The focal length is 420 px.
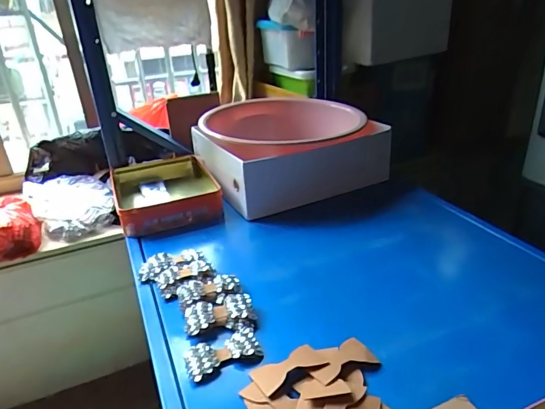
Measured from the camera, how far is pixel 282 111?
3.639 ft

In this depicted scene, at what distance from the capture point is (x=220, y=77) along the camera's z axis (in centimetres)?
166.6

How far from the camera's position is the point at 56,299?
120.9 centimetres

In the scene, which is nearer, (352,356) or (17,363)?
(352,356)

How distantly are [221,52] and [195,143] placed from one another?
0.707 m

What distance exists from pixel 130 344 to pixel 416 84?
1.221 meters

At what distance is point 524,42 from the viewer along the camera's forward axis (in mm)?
1187

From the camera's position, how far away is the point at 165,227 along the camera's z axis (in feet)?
2.691

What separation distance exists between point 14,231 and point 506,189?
1.421 meters

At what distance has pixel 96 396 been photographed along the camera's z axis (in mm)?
1281

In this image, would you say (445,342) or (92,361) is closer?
(445,342)

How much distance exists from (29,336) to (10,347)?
5.5 cm

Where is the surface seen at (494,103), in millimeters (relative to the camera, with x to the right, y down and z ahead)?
(701, -321, 1329)

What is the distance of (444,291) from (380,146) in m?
0.391

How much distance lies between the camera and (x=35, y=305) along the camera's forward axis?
1.194 metres

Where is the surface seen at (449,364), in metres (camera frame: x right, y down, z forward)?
(0.205, 0.185, 0.488)

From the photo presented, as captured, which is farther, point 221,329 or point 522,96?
point 522,96

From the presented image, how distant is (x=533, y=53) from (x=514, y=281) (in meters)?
0.891

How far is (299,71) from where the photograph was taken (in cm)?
134.0

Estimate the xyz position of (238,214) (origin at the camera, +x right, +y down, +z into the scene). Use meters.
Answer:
(-0.071, 0.022, 0.876)

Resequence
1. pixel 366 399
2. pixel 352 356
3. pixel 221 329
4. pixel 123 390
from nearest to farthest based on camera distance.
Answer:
pixel 366 399 → pixel 352 356 → pixel 221 329 → pixel 123 390

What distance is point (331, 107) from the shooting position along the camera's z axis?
108.5 centimetres

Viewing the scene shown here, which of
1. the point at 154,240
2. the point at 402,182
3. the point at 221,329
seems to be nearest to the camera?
the point at 221,329
